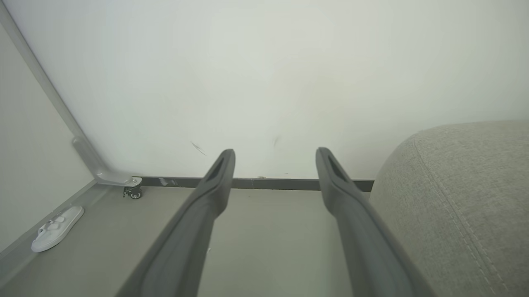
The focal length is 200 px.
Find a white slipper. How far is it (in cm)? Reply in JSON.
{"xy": [55, 228], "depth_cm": 61.6}
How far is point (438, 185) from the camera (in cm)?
20.3
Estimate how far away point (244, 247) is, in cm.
51.6
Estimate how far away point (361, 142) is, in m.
0.519
